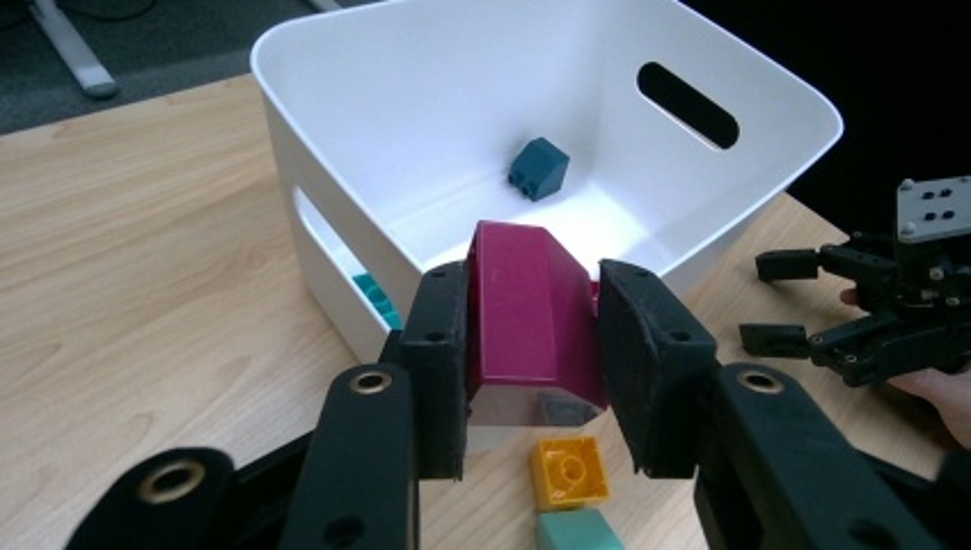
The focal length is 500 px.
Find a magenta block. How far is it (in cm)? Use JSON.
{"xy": [534, 365], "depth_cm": 8.6}
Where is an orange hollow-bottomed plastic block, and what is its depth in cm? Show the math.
Pixel: (564, 461)
Edge pixels: (535, 478), (601, 467)
Apparent size = √((601 - 535)² + (478 - 467)²) = 67 px
Actual size ≈ 3.4 cm
Depth = focal length × actual size / apparent size = 500 × 3.4 / 67 = 25.4 cm
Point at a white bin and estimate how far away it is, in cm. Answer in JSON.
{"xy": [415, 85], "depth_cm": 28.1}
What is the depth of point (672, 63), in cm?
32.2
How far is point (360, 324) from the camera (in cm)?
22.7
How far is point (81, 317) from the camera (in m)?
0.266
